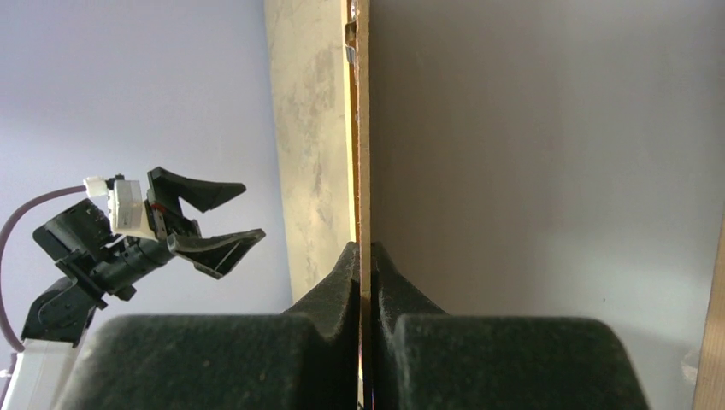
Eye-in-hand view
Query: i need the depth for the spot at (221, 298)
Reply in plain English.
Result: The z-distance from the camera to the spot at (221, 298) is 84.6 centimetres.
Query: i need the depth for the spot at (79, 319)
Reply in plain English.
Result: The z-distance from the camera to the spot at (79, 319) is 45.2 centimetres.
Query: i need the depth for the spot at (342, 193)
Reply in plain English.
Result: The z-distance from the camera to the spot at (342, 193) is 48.1 centimetres.
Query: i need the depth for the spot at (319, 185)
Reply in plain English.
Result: The z-distance from the camera to the spot at (319, 185) is 56.7 centimetres.
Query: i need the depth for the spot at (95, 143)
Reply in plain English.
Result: The z-distance from the camera to the spot at (95, 143) is 72.2 centimetres.
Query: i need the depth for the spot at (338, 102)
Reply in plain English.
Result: The z-distance from the camera to the spot at (338, 102) is 45.3 centimetres.
